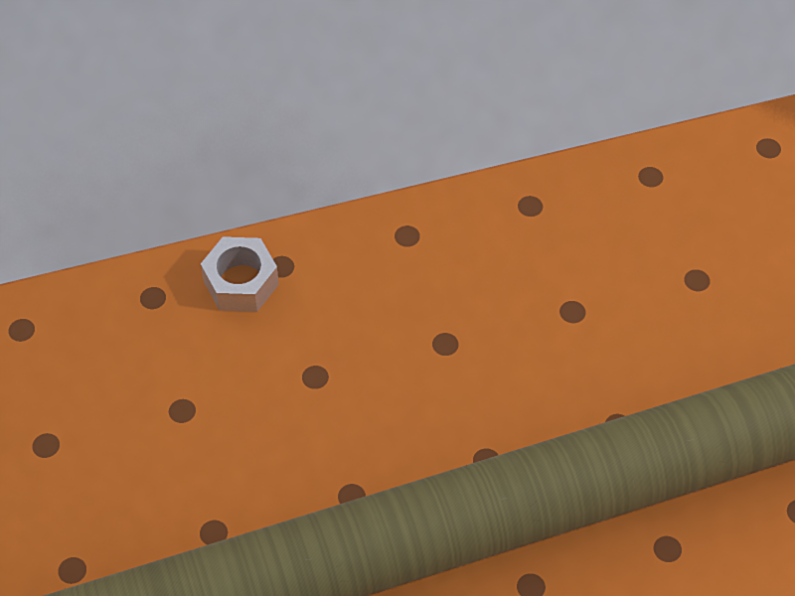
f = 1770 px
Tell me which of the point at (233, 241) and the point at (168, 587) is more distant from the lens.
the point at (233, 241)
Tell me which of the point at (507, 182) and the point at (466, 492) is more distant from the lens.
the point at (507, 182)
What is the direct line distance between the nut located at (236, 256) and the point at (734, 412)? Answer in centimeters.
about 15.2 centimetres
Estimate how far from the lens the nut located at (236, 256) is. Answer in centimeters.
about 52.1 centimetres
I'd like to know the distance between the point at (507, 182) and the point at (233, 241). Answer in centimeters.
about 8.7 centimetres
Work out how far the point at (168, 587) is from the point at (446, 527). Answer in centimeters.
about 7.2 centimetres
